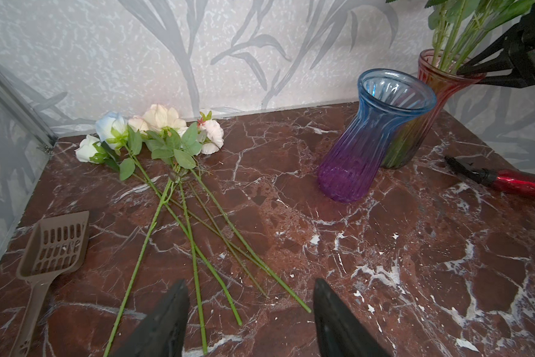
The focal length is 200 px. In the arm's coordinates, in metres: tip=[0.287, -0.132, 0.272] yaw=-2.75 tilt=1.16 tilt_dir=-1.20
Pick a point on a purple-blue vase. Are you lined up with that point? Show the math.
Purple-blue vase: at (396, 98)
Spot straight below the gripper: (240, 336)
Offset right in the image ~ 0.232 m
Offset up in the image ~ 0.263 m
Image right, in the arm's axes = (cos(yaw), sin(yaw)) = (cos(-2.75), sin(-2.75)) = (-0.924, -0.382)
Image up, in the arm's axes = (-sin(yaw), cos(yaw)) = (0.382, -0.924)
Move = offset right * image right + offset up * image up = 0.232 * (-0.924, -0.382) + 0.263 * (0.382, -0.924) = (-0.114, -0.332) m
Target = tip + move = (0.287, -0.132) + (-0.114, -0.332) = (0.173, -0.464) m
Length of the move = sqrt((-0.114)**2 + (-0.332)**2) = 0.351 m
Lined up (within 0.02 m)? 0.351 >= 0.02, so no
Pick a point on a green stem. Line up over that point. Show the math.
Green stem: at (282, 284)
Spot straight below the gripper: (240, 336)
Offset right in the image ~ 0.068 m
Offset up in the image ~ 0.064 m
Image right, in the arm's axes = (cos(yaw), sin(yaw)) = (cos(-2.75), sin(-2.75)) = (-0.924, -0.382)
Image up, in the arm's axes = (-sin(yaw), cos(yaw)) = (0.382, -0.924)
Move = offset right * image right + offset up * image up = 0.068 * (-0.924, -0.382) + 0.064 * (0.382, -0.924) = (-0.038, -0.085) m
Target = tip + move = (0.287, -0.132) + (-0.038, -0.085) = (0.249, -0.217) m
Length of the move = sqrt((-0.038)**2 + (-0.085)**2) = 0.093 m
Lined up already (within 0.02 m)? 0.093 >= 0.02, so no
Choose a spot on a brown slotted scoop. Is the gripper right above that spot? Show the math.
Brown slotted scoop: at (55, 249)
Spot straight below the gripper: (240, 336)
Offset right in the image ~ -0.330 m
Offset up in the image ~ 0.117 m
Image right, in the arm's axes = (cos(yaw), sin(yaw)) = (cos(-2.75), sin(-2.75)) = (-0.924, -0.382)
Image up, in the arm's axes = (-sin(yaw), cos(yaw)) = (0.382, -0.924)
Move = offset right * image right + offset up * image up = -0.330 * (-0.924, -0.382) + 0.117 * (0.382, -0.924) = (0.350, 0.018) m
Target = tip + move = (0.287, -0.132) + (0.350, 0.018) = (0.637, -0.114) m
Length of the move = sqrt(0.350**2 + 0.018**2) = 0.350 m
Lined up (within 0.02 m)? 0.350 >= 0.02, so no
